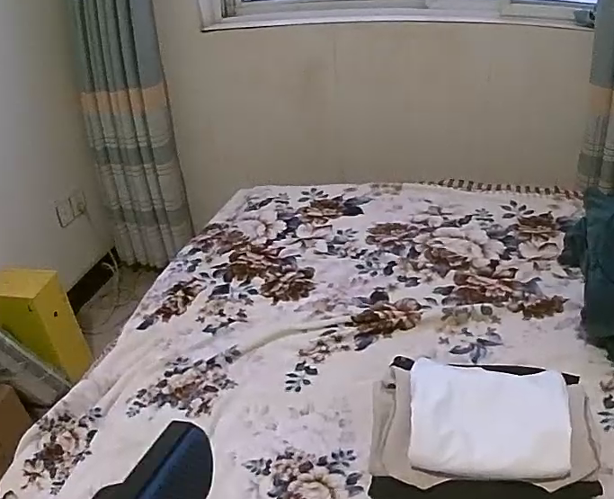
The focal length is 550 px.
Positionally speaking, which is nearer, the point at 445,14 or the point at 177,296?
the point at 177,296

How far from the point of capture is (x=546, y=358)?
99.4 cm

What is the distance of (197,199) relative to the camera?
7.747 ft

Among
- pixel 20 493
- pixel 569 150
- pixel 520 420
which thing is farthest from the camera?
pixel 569 150

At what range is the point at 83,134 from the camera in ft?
7.315

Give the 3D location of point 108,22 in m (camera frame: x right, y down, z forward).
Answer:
(-0.796, -0.842, 1.872)

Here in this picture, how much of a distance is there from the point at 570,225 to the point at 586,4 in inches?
33.19

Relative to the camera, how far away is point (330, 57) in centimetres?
185.7

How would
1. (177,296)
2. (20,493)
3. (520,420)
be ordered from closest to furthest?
(520,420) < (20,493) < (177,296)

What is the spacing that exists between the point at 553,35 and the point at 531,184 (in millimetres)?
541

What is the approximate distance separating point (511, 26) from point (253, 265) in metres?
1.108

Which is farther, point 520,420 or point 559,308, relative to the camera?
point 559,308

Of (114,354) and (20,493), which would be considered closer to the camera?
(20,493)

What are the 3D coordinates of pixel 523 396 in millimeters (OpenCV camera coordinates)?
(300, 210, 710)

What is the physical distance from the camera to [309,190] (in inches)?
69.89

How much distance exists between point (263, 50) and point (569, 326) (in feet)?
4.751

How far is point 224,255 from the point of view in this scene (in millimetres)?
1495

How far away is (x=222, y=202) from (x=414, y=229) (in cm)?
108.2

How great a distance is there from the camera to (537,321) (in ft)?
3.586

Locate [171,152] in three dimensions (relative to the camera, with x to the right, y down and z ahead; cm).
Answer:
(-57.2, -39.3, 220.0)

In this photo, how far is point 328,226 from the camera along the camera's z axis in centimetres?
155.4

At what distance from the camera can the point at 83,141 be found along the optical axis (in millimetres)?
2230

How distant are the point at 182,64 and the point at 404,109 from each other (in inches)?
35.89
